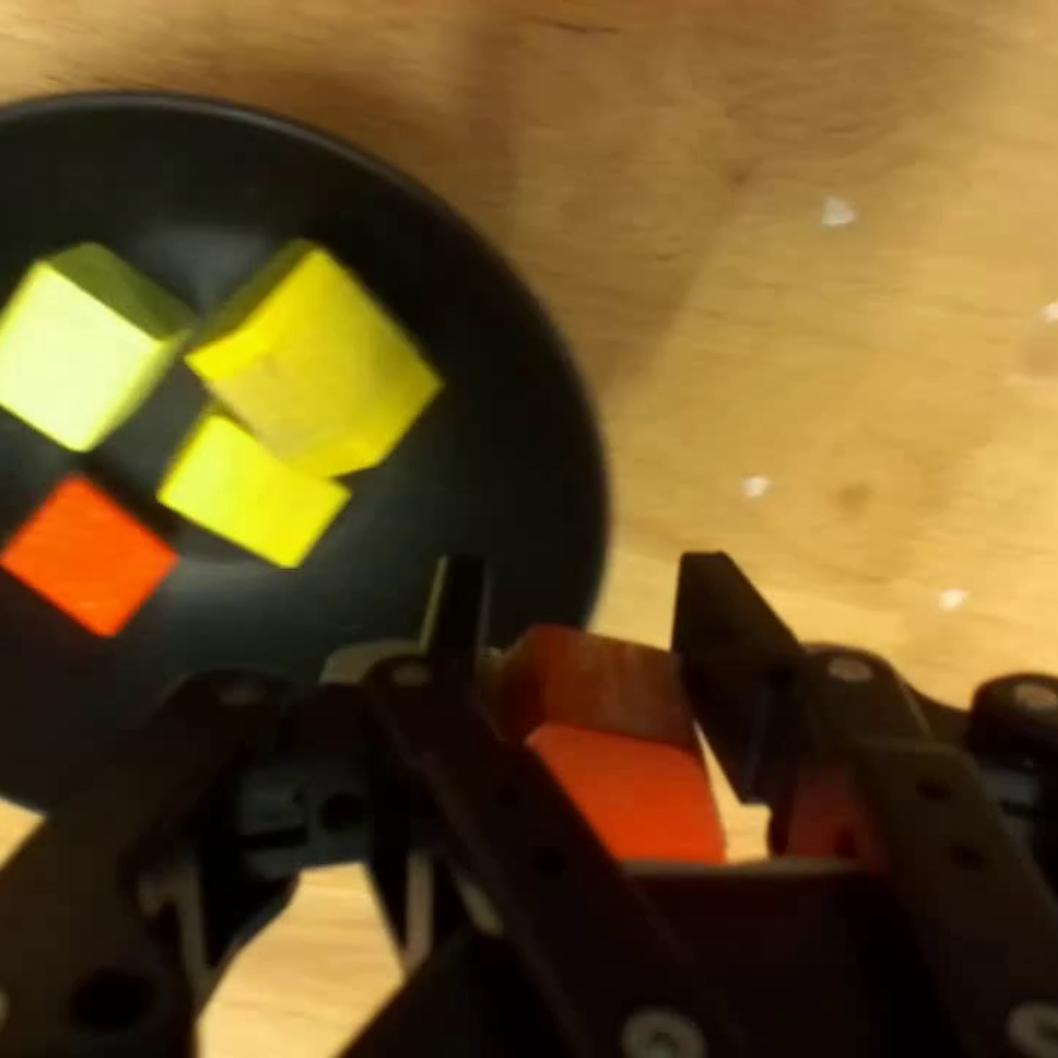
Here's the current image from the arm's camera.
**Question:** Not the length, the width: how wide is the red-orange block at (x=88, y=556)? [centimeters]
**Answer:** The red-orange block at (x=88, y=556): about 3.4 cm.

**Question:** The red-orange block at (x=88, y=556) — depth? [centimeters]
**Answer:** Close to 26.6 cm.

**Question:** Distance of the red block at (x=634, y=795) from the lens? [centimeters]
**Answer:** Depth: 13.7 cm.

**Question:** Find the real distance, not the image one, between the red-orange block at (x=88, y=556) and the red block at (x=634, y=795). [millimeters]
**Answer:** Looks like 170 mm.

